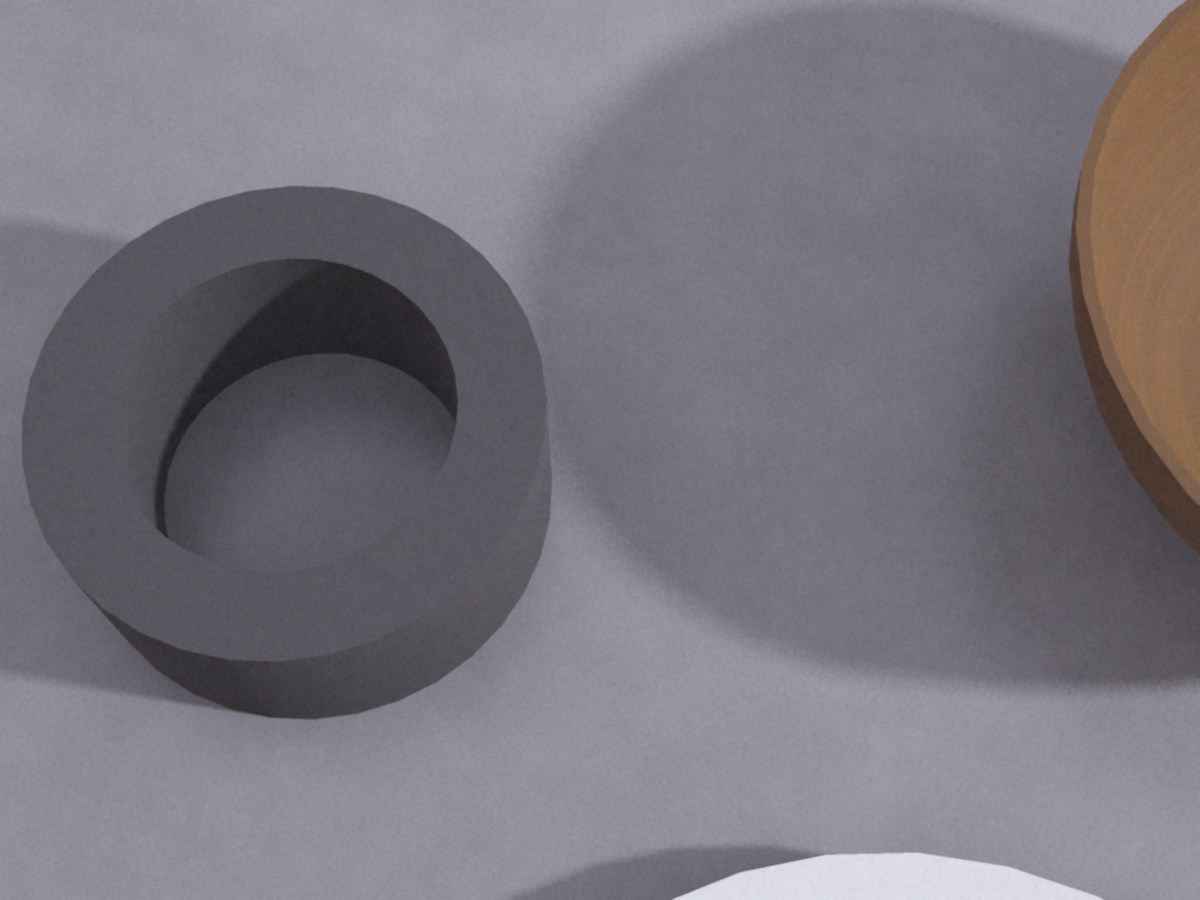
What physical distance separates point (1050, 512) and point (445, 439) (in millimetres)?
150

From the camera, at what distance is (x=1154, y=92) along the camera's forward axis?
15.40 inches

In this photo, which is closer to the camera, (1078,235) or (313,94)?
(1078,235)

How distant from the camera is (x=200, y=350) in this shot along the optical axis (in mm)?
395

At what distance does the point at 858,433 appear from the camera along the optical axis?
41.2 cm

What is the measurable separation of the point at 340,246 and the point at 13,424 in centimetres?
10.2

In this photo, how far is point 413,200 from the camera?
440mm

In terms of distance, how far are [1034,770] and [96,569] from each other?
0.214 m

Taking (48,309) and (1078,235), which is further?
(48,309)

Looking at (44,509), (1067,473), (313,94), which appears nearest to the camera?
(44,509)

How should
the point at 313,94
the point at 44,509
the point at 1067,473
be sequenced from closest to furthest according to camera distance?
the point at 44,509 → the point at 1067,473 → the point at 313,94

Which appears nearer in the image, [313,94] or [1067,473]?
[1067,473]

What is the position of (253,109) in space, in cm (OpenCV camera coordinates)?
(-9.5, -9.3, 45.1)

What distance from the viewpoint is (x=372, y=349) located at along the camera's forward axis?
415 mm

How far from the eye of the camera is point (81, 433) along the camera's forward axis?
36.0cm

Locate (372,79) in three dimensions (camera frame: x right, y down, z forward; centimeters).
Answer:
(-6.3, -10.2, 45.5)

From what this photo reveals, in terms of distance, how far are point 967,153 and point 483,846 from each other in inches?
8.82

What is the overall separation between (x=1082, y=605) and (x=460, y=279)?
0.548 feet

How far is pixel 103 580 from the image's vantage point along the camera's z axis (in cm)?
34.6

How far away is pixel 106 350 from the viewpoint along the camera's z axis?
36.8 cm

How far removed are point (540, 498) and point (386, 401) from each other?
62mm

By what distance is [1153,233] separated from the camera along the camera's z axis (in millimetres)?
410

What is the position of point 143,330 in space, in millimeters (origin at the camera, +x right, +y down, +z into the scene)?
(-103, -27, 370)
